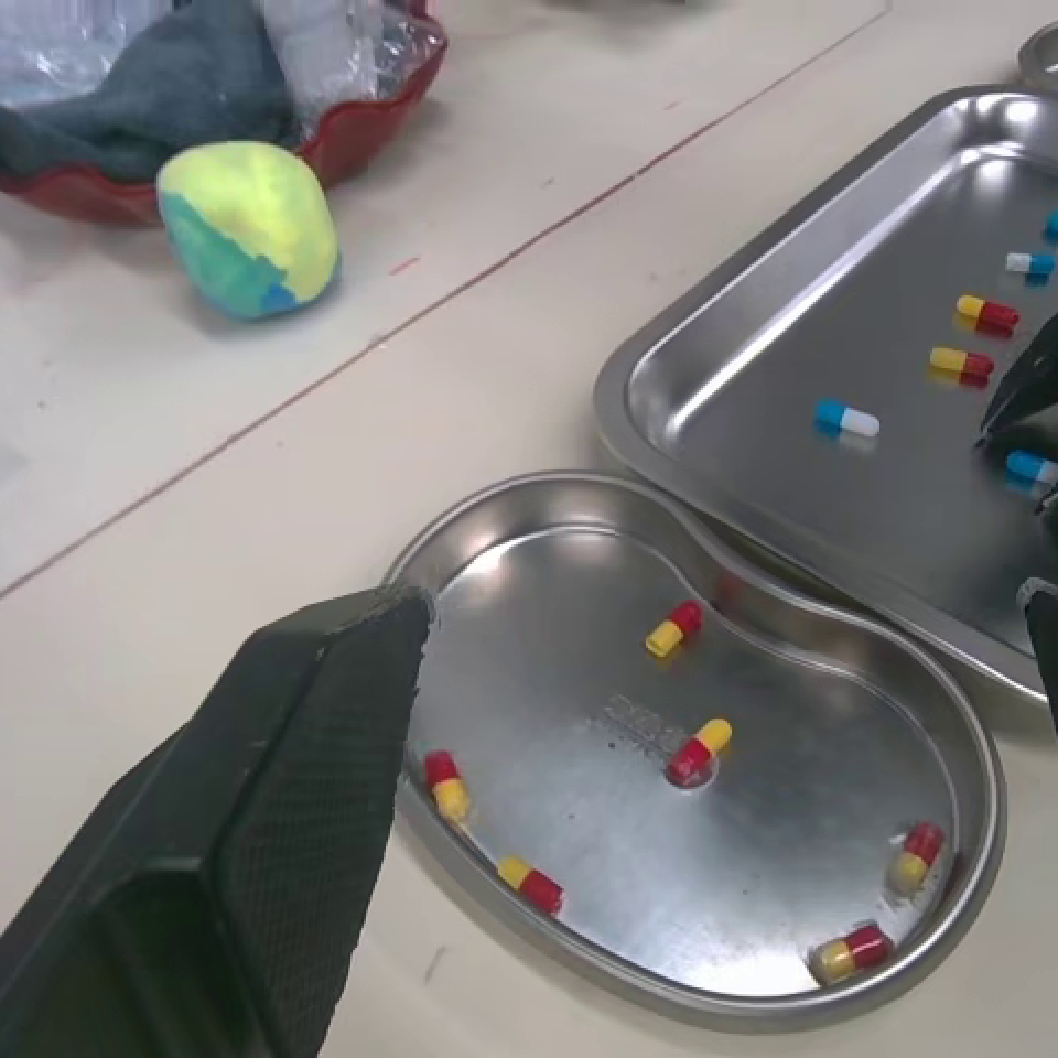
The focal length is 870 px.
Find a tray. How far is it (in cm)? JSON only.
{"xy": [702, 891], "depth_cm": 21.2}
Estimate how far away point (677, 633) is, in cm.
25.4
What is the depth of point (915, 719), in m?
0.231
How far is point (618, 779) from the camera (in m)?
0.232
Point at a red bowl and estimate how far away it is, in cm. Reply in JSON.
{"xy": [353, 131], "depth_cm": 39.7}
